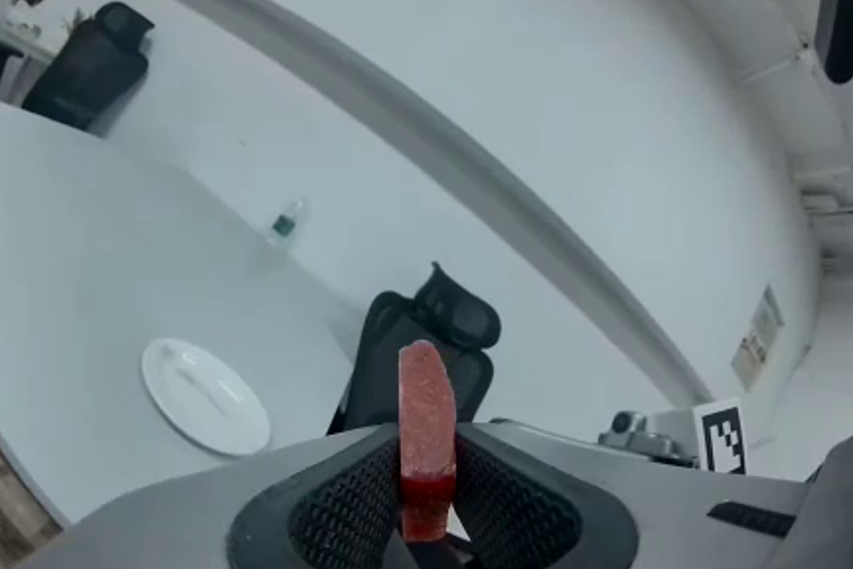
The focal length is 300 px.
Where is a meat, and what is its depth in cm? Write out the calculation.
Location: (423, 431)
Endpoints: (399, 441), (455, 441)
Apparent span = 455 - 399 = 56 px
Actual span ≈ 2.0 cm
Depth = focal length · actual span / apparent span = 300 · 2.0 / 56 = 10.7 cm
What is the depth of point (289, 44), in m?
0.956
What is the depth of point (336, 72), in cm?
98.3
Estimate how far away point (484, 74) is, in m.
0.881
